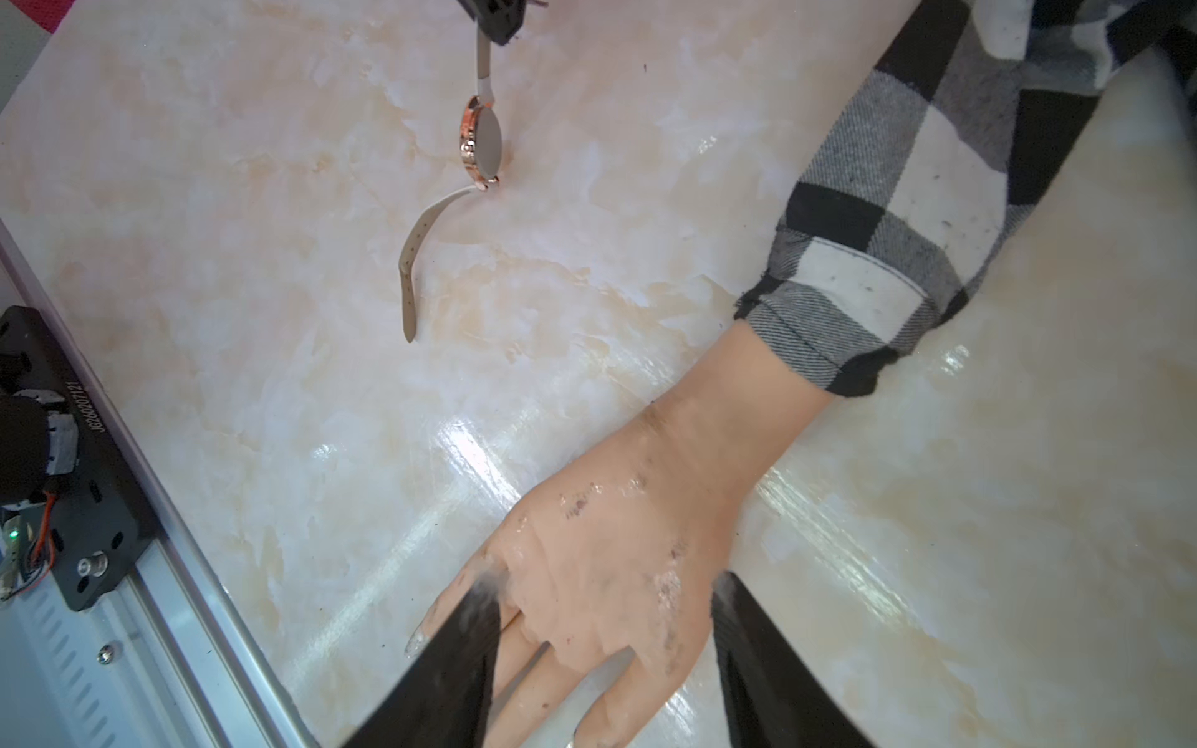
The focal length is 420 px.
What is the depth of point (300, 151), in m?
0.252
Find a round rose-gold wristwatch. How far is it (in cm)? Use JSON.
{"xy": [480, 123], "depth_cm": 19.8}
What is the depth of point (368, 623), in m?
0.215
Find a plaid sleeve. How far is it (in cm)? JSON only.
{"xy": [941, 154], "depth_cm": 13.4}
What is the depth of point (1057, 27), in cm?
14.3
